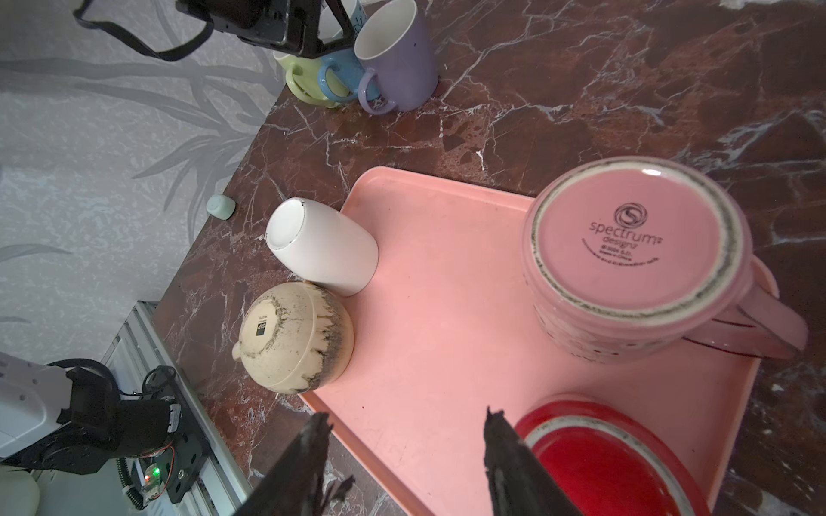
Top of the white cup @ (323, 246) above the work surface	0.11 m
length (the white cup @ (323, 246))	0.12 m
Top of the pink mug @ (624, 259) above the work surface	0.12 m
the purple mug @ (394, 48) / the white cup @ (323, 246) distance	0.23 m
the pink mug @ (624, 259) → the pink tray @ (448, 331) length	0.17 m
